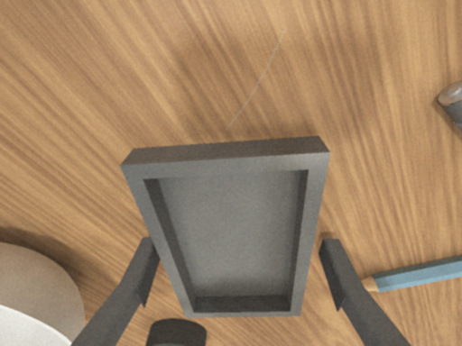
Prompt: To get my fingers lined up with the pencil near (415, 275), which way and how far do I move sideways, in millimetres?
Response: 110 mm right

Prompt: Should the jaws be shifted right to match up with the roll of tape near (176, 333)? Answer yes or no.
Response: no

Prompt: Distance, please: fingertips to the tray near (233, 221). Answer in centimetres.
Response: 1.6 cm

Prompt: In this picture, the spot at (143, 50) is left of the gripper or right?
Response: left

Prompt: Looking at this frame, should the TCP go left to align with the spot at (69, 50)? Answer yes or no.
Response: yes

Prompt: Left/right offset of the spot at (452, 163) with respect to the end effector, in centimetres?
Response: 9.7 cm right

